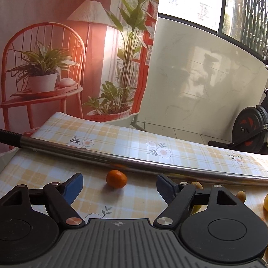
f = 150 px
Does the lone mandarin at (x=116, y=179) lie beyond 10 cm of the camera? -> Yep
Compare the depth of the spot at pixel (x=188, y=92) and the spot at pixel (x=173, y=127). Which is farther? -> The spot at pixel (x=173, y=127)
Would you say the spot at pixel (x=166, y=214) or the spot at pixel (x=60, y=152) is farther from the camera? -> The spot at pixel (x=60, y=152)
closest to cam between the spot at pixel (x=101, y=106) and the spot at pixel (x=215, y=126)? -> The spot at pixel (x=101, y=106)
Measure the spot at pixel (x=188, y=92) to the lone mandarin at (x=116, y=179), straight line. -> 123.4 cm
What's the depth of the spot at pixel (x=51, y=32) in this frame? -> 48.9 cm
Work out how far the spot at pixel (x=51, y=32) is from the spot at pixel (x=60, y=152). -> 56.1 cm
Length of the straight line joining the spot at pixel (x=101, y=106) and the spot at pixel (x=173, y=127)? -> 81.7 cm
